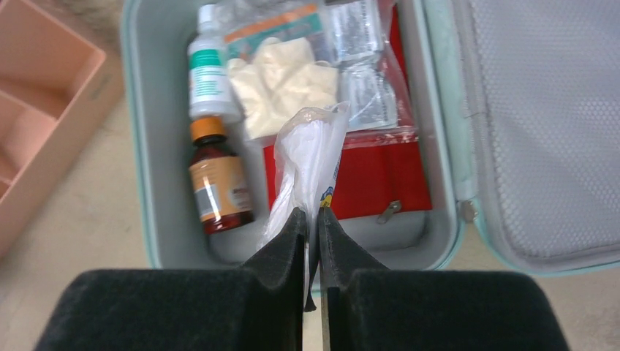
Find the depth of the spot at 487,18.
19.6 centimetres
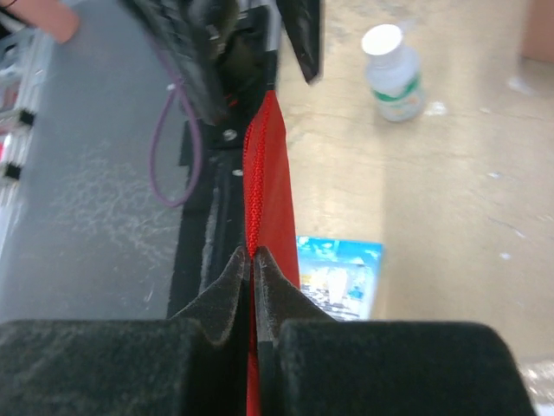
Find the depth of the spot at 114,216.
52.5 centimetres
